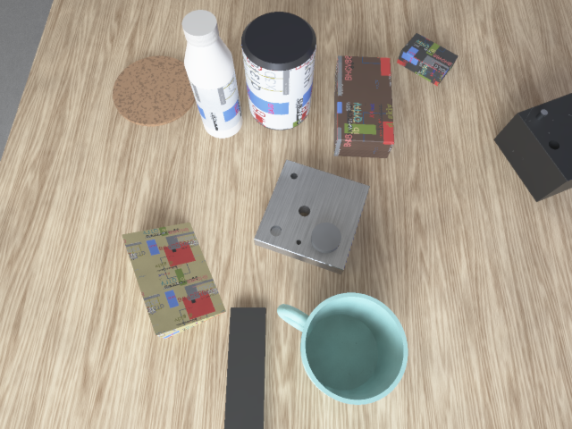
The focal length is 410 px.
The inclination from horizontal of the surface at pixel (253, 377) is 0 deg.
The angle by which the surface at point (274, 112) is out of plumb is 0 deg.
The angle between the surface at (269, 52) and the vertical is 90 deg.
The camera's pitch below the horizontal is 69 deg.
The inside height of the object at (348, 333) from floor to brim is 3 inches.
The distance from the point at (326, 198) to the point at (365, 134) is 3 inches.
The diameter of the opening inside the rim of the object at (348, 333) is 3 inches.
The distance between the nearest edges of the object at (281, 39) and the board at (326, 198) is 2 inches.
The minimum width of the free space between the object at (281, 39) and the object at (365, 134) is 1 inch.
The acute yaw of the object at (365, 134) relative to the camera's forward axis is 3 deg.
